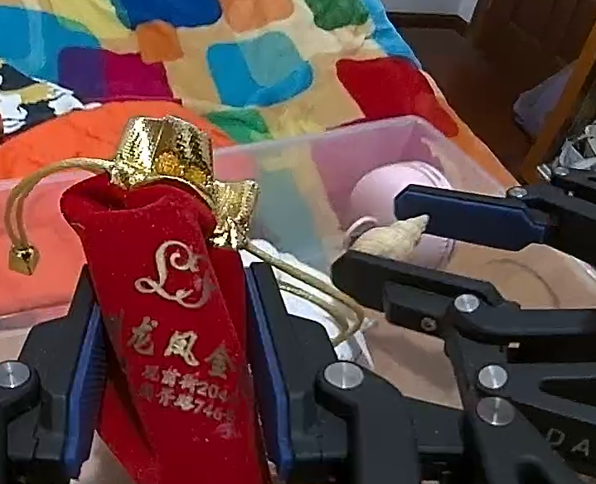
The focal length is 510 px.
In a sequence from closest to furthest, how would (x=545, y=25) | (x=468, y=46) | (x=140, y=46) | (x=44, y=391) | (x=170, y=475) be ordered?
(x=44, y=391)
(x=170, y=475)
(x=140, y=46)
(x=545, y=25)
(x=468, y=46)

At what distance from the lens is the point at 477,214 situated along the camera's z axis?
0.588 feet

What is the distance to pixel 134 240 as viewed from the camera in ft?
0.30

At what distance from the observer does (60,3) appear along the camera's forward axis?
566mm

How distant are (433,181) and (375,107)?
0.38 meters

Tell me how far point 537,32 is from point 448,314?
7.432ft

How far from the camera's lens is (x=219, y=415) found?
96 millimetres

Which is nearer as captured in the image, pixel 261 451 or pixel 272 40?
pixel 261 451

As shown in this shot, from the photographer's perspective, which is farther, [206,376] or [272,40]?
[272,40]

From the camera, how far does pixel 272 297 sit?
0.11 metres

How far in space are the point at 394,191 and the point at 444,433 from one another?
0.591 feet

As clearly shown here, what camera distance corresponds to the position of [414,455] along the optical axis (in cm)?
6.7

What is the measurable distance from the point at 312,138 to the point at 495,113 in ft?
6.05

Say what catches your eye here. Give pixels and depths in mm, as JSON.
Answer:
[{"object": "red pouch", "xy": [180, 345], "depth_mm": 94}]

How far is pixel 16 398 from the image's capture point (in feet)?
0.22

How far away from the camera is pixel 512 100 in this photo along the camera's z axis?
196.0 cm

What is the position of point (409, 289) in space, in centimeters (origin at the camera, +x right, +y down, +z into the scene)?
(3.3, 1.5, 14.9)

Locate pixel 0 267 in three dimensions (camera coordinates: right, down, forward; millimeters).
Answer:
(-115, 14, 176)
